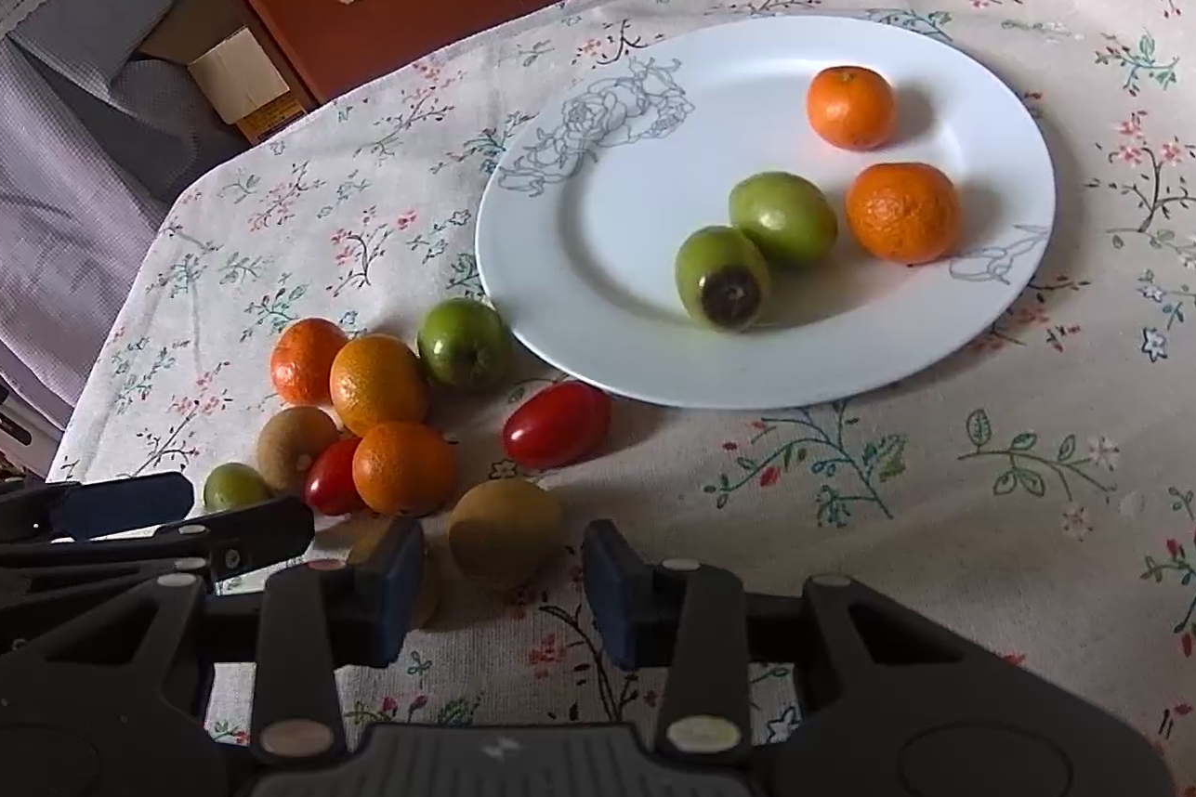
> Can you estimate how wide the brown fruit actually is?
Roughly 1.1 in.
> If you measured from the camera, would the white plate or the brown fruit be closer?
The brown fruit.
